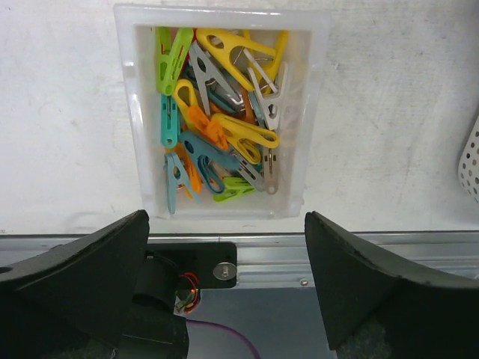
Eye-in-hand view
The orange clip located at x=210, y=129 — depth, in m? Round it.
Around 0.23 meters
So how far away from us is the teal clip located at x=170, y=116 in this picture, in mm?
Around 230 millimeters
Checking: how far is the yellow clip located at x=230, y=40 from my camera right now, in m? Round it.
Around 0.21 meters
